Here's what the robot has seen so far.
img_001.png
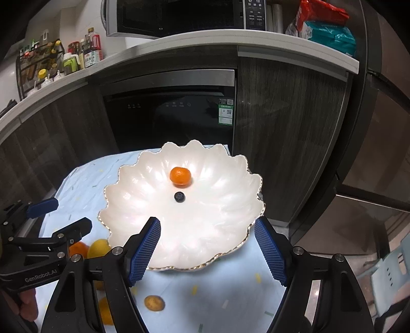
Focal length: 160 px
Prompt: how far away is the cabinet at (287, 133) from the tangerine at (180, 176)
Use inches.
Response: 13

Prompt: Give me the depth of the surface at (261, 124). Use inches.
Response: 17

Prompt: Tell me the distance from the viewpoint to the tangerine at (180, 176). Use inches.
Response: 13

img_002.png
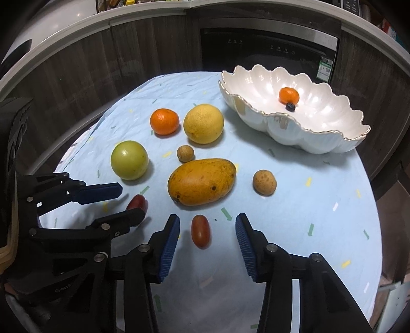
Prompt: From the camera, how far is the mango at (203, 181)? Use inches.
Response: 6

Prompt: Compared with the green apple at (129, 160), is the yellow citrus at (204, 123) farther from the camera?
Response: yes

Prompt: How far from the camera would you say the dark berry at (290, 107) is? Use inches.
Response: 10

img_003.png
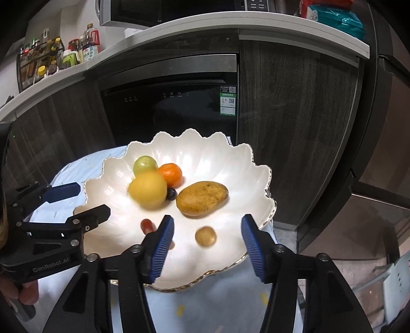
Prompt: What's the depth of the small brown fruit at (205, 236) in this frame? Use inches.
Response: 7

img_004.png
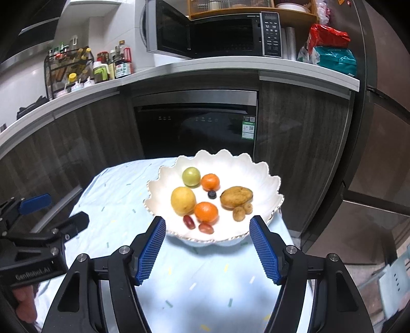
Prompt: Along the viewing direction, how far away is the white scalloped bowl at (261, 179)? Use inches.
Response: 14

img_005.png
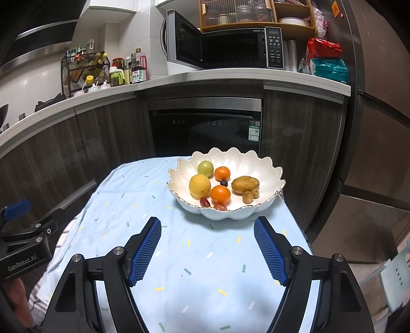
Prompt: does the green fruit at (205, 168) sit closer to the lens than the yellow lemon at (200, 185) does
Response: no

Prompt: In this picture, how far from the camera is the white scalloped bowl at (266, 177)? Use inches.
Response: 16

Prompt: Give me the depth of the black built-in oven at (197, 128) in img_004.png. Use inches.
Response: 24

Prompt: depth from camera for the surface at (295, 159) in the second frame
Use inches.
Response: 8

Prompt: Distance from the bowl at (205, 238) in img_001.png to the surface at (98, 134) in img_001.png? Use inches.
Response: 28

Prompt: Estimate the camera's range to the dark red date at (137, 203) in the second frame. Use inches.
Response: 6

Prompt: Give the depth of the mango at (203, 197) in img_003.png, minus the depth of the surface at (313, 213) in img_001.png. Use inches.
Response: -10

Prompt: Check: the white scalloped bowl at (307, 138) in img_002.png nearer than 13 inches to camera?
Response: yes

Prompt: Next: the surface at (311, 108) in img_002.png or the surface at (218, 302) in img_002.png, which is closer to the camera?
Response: surface at (218, 302) in img_002.png

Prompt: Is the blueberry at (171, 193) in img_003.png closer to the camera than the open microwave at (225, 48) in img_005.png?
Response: yes

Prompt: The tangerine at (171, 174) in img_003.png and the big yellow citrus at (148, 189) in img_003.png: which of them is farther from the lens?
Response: tangerine

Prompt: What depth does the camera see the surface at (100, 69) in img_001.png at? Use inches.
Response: 16

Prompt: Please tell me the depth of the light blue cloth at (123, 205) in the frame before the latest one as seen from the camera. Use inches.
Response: 14

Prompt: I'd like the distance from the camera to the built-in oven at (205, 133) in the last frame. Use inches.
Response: 28

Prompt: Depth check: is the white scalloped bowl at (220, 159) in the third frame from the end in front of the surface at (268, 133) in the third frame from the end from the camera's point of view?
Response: yes

